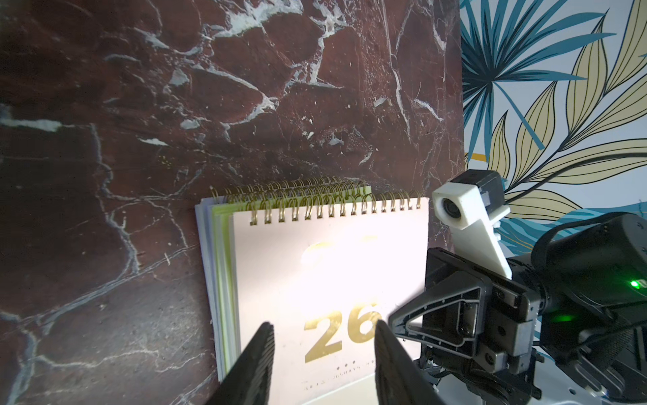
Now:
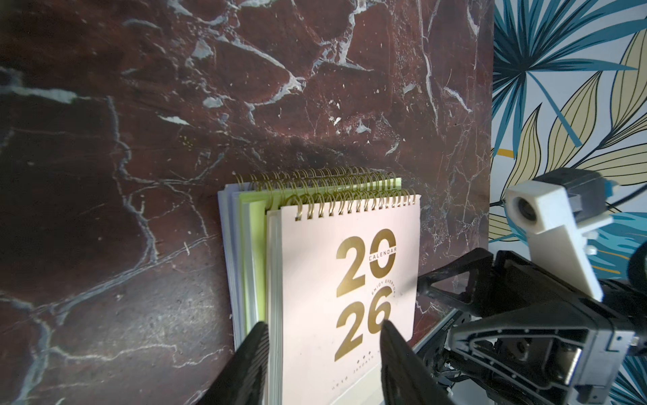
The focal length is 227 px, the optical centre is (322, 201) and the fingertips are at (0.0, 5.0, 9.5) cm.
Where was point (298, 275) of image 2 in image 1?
[259, 276]
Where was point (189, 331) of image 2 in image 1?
[171, 336]
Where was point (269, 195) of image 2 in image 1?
[240, 207]
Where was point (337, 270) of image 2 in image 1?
[302, 271]
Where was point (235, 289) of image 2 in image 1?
[213, 295]
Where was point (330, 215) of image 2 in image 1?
[295, 222]
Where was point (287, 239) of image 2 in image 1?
[244, 244]
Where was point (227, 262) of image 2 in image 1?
[205, 270]
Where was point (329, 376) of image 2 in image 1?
[299, 376]
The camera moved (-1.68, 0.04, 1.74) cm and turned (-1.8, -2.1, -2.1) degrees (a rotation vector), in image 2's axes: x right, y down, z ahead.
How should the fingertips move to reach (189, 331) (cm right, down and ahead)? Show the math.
Match in image 1: (171, 336)
Lens distortion: small
Corrected for the turn = (171, 336) rotated by (1.8, 2.1, 2.1) degrees = (181, 318)
Parallax in y = 318 - 331 = -13 px
Pixels from centre = 318 - 201 = 117 px
Depth = (focal length · move down - pixels from centre · move ahead) / parallax = (227 · 0.04 - 117 · 1.74) / (-13) = (9.08 - 203.58) / (-13) = -194.5 / (-13) = 15.0 cm
Right of the camera ≈ -8.8 cm
Down from the camera ≈ 8.0 cm
Offset = (right, down, depth) - fingertips = (-8.8, 8.0, 15.0) - (0.0, 5.0, 9.5) = (-8.8, 3.0, 5.5) cm
Would closing now pinch that exact spot? no
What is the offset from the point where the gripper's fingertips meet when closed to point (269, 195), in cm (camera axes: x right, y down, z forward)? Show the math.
Match in image 1: (240, 207)
Lens distortion: small
Corrected for the turn = (240, 207) rotated by (1.8, 2.1, 2.1) degrees = (249, 197)
Parallax in x = 249 - 269 = -20 px
Pixels from centre = 249 - 322 = -73 px
Depth = (focal length · move right - pixels from centre · move ahead) / parallax = (227 · (-1.68) - (-73) · 1.74) / (-20) = (-381.36 - (-127.02)) / (-20) = -254.34 / (-20) = 12.7 cm
Right of the camera = (x - centre x) · depth / focal length = (269 - 322) · 12.7 / 227 = -3.0 cm
Down from the camera = (y - centre y) · depth / focal length = (195 - 201) · 12.7 / 227 = -0.3 cm
Offset = (right, down, depth) - fingertips = (-3.0, -0.3, 12.7) - (0.0, 5.0, 9.5) = (-3.0, -5.3, 3.2) cm
Would closing now pinch that exact spot? no
